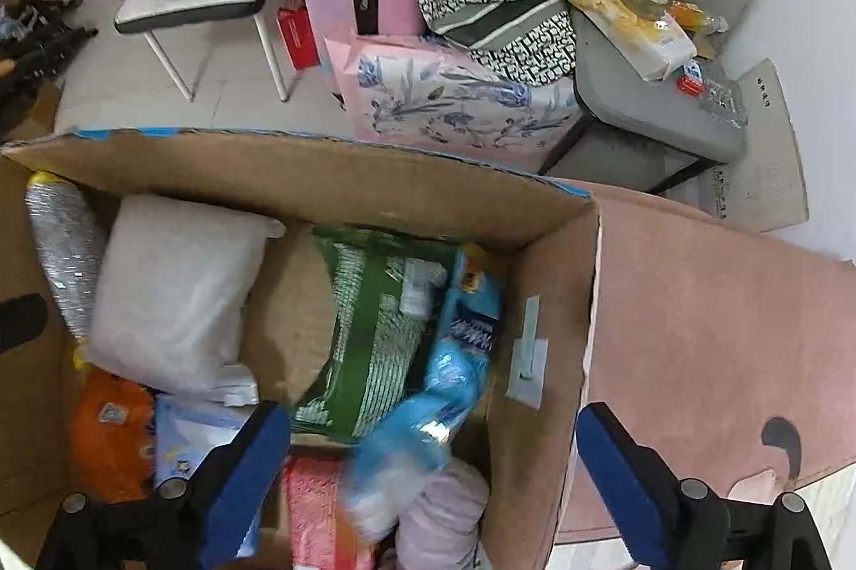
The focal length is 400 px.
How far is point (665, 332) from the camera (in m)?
0.249
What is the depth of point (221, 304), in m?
0.183
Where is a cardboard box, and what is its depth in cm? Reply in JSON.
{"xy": [713, 329], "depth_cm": 25.3}
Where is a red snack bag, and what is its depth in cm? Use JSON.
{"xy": [333, 566], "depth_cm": 17.6}
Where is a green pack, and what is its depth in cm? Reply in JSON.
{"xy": [390, 280], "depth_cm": 18.3}
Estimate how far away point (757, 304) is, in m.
0.259
